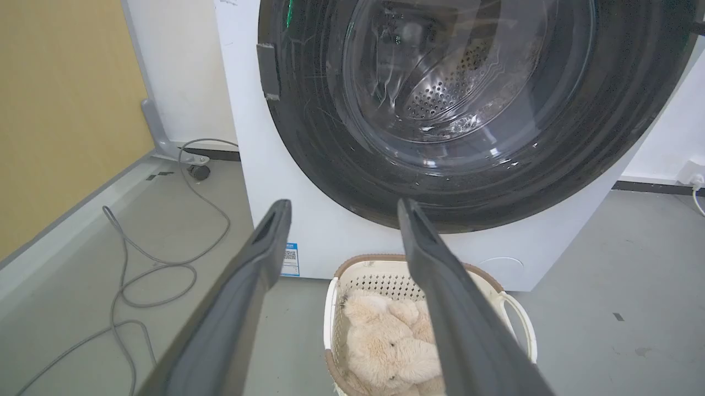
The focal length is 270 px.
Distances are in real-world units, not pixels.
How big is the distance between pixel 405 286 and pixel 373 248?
0.312 feet

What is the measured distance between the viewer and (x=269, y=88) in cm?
32.0

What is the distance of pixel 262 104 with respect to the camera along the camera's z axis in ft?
1.192

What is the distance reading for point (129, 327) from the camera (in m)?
0.522

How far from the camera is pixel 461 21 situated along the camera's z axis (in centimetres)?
34.4

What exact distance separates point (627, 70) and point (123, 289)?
95.8 centimetres

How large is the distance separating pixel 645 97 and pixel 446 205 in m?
0.273

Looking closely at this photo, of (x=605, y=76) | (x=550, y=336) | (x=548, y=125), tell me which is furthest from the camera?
(x=550, y=336)

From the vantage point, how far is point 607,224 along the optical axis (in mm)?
857

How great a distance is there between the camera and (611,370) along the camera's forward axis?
495 mm

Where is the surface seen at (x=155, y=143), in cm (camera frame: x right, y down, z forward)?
(-68.7, -17.4, 92.4)

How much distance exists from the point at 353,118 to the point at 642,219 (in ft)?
3.725

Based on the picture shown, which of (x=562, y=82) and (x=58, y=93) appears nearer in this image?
(x=562, y=82)

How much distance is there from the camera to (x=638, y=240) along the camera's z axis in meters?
0.798

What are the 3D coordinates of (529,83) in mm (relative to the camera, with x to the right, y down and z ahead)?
(256, -158, 379)

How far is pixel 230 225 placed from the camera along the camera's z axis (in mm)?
767

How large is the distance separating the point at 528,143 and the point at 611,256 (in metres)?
0.653

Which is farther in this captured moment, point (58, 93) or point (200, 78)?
point (200, 78)

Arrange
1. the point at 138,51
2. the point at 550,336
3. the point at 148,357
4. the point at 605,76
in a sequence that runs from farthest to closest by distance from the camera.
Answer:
1. the point at 138,51
2. the point at 550,336
3. the point at 148,357
4. the point at 605,76

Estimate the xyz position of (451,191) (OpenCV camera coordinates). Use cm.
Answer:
(15.5, -0.3, 41.5)

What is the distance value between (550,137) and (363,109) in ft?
0.873

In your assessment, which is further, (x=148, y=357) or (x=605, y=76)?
(x=148, y=357)

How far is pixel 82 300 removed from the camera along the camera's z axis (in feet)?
1.832
